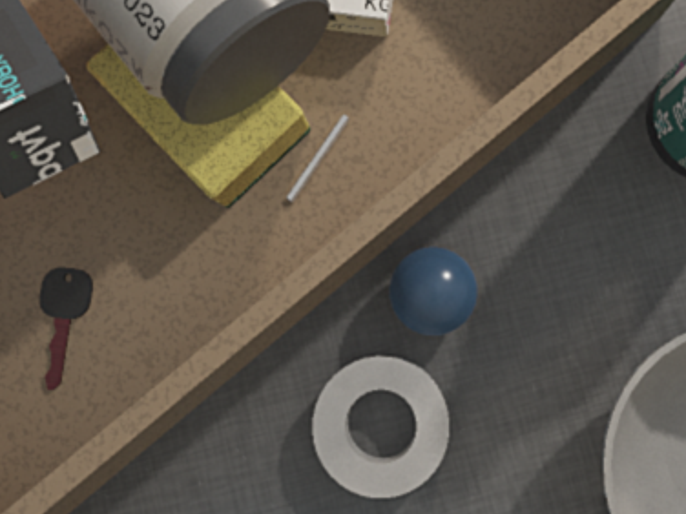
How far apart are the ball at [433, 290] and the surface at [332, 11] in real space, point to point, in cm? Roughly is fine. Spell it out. fourteen centimetres
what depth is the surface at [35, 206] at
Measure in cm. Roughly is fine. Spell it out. forty-six centimetres
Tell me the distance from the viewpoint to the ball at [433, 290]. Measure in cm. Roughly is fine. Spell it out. forty centimetres
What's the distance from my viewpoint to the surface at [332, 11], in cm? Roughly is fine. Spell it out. forty-three centimetres
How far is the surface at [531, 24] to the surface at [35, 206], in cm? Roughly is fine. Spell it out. twenty-six centimetres
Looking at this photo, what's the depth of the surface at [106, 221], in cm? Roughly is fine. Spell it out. forty-six centimetres
